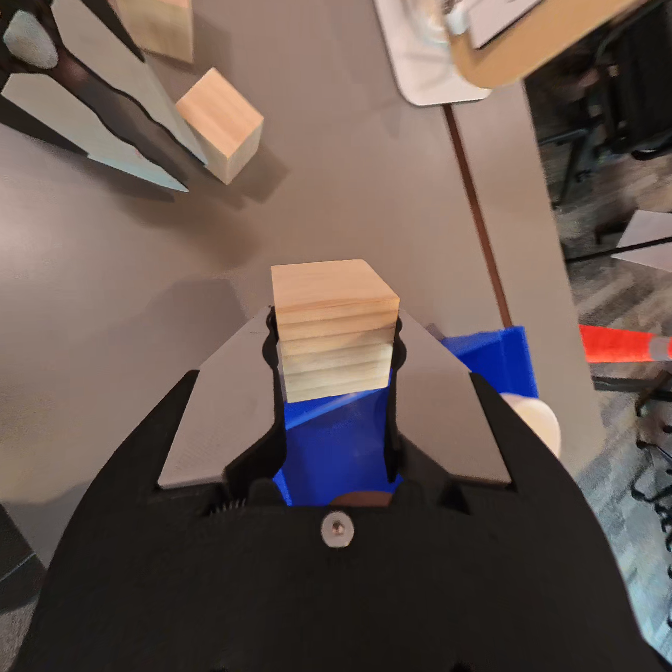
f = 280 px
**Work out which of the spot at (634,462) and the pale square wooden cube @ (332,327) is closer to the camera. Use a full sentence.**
Looking at the spot at (634,462) and the pale square wooden cube @ (332,327), the camera sits closer to the pale square wooden cube @ (332,327).

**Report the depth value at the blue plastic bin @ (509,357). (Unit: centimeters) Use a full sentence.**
Seen from the camera, the blue plastic bin @ (509,357) lies at a depth of 32.1 centimetres.

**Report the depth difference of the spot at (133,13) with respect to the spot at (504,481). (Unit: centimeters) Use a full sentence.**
The depth of the spot at (133,13) exceeds that of the spot at (504,481) by 16.5 centimetres.

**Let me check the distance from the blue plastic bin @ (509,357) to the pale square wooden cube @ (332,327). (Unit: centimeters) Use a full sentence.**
The blue plastic bin @ (509,357) and the pale square wooden cube @ (332,327) are 28.7 centimetres apart.

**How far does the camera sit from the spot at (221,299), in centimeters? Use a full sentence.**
Relative to the camera, the spot at (221,299) sits at a depth of 28.4 centimetres.

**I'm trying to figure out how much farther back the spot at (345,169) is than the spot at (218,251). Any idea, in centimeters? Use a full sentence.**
The depth gap between the spot at (218,251) and the farther spot at (345,169) is 4.9 centimetres.

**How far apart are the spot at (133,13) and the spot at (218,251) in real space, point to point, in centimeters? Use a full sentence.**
The real-world distance between the spot at (133,13) and the spot at (218,251) is approximately 18.8 centimetres.

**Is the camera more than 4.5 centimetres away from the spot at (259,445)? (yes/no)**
Yes.

